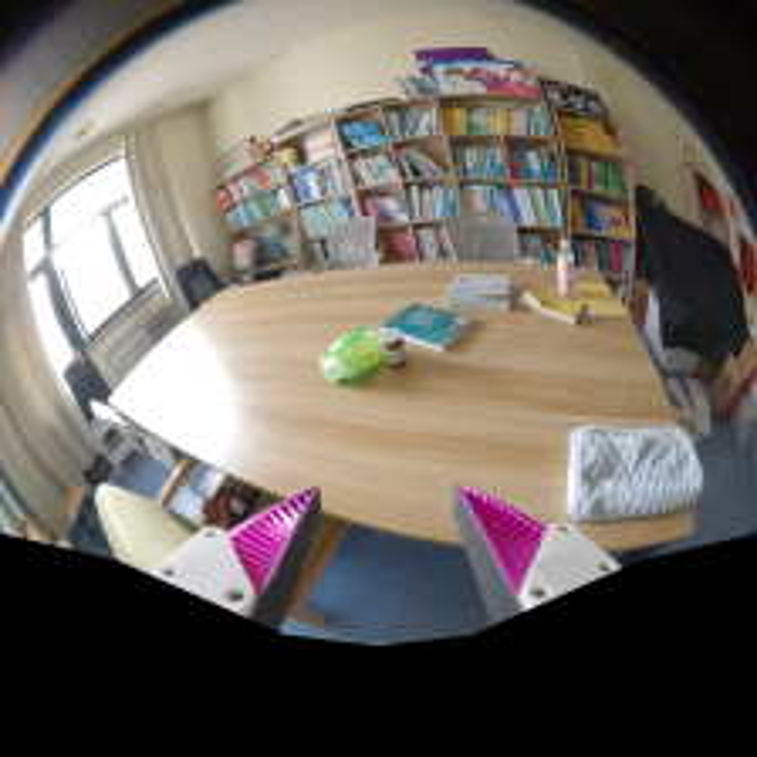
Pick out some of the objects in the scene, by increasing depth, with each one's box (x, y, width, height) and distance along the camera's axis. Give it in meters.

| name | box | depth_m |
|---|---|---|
| small brown bottle | [382, 328, 24, 40] | 0.725 |
| green plastic bag | [318, 328, 67, 54] | 0.757 |
| white bottle | [558, 240, 17, 57] | 0.799 |
| yellow book | [575, 280, 57, 41] | 0.819 |
| yellow book | [520, 287, 65, 37] | 0.823 |
| teal book | [382, 304, 91, 47] | 0.884 |
| gray chair | [443, 210, 77, 54] | 1.531 |
| gray chair | [321, 216, 57, 54] | 2.226 |
| wooden bookshelf | [213, 155, 88, 122] | 2.489 |

